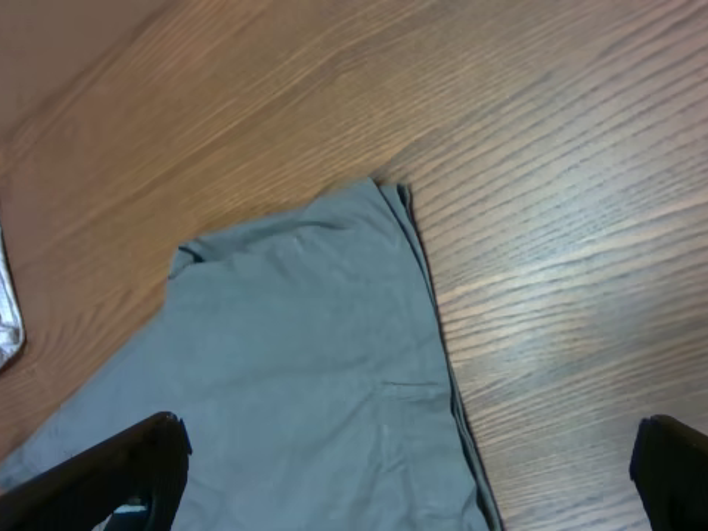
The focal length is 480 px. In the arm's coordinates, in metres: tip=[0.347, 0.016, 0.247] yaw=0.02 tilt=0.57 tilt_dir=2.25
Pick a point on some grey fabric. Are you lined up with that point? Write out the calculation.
Grey fabric: pixel (288, 348)
Where the gripper would land: (544, 317)
Gap right in the image: about -0.217 m
Gap up in the image: about -0.037 m
Image right, in the arm's axes = (cos(yaw), sin(yaw)) = (cos(0.02), sin(0.02)) = (1.000, 0.020)
Image up, in the arm's axes = (-sin(yaw), cos(yaw)) = (-0.020, 1.000)
Move = gap right * image right + gap up * image up = -0.217 * (1.000, 0.020) + (-0.037) * (-0.020, 1.000) = (-0.216, -0.041) m
New position = tip + move = (0.347, 0.016) + (-0.216, -0.041) = (0.131, -0.025) m
Distance to move = sqrt((-0.216)^2 + (-0.041)^2) = 0.220 m
Lined up (within 0.02 m)? 0.220 >= 0.02, so no
